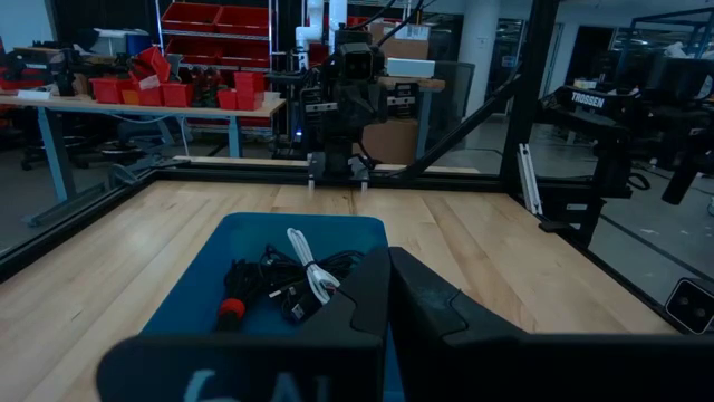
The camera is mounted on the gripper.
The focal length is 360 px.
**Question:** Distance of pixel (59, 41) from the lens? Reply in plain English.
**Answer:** Its depth is about 398 cm.

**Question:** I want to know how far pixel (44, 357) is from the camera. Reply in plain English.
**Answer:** That's 30 cm.

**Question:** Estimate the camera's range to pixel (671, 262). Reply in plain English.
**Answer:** I'd estimate 242 cm.

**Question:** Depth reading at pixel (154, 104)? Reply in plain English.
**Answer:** Maybe 212 cm.

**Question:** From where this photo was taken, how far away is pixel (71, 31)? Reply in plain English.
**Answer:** 409 cm from the camera.

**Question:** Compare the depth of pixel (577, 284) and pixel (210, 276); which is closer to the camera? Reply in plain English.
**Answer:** Pixel (210, 276) is closer.

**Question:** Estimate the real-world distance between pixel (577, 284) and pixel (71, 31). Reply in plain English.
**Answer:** Straight line: 550 cm.

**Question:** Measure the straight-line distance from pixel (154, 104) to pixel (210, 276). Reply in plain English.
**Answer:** Close to 217 cm.

